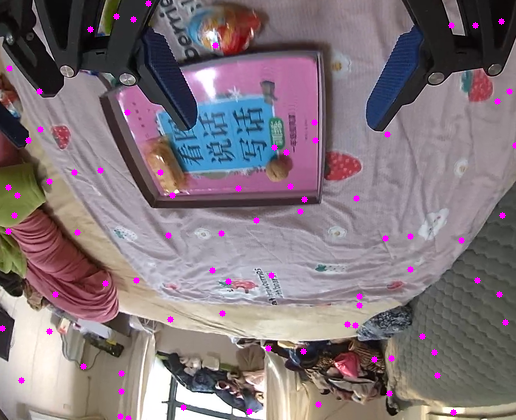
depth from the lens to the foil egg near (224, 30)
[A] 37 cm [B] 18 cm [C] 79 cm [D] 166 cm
B
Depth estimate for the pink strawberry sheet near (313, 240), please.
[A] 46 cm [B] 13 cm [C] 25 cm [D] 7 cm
A
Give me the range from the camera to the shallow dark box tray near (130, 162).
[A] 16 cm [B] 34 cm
B
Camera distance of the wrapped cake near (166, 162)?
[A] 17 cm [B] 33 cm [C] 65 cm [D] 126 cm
B
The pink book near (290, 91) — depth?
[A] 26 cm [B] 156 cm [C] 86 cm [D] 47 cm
A
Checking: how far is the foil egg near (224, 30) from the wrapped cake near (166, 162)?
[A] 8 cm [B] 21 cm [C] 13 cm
B
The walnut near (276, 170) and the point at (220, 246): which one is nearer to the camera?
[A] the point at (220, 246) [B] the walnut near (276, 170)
B
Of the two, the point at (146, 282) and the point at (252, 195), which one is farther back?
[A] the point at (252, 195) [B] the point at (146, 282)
B
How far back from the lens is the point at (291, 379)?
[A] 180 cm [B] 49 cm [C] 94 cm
A
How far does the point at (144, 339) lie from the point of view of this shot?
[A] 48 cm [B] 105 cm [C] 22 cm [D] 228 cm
D
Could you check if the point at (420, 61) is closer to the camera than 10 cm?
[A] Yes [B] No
A
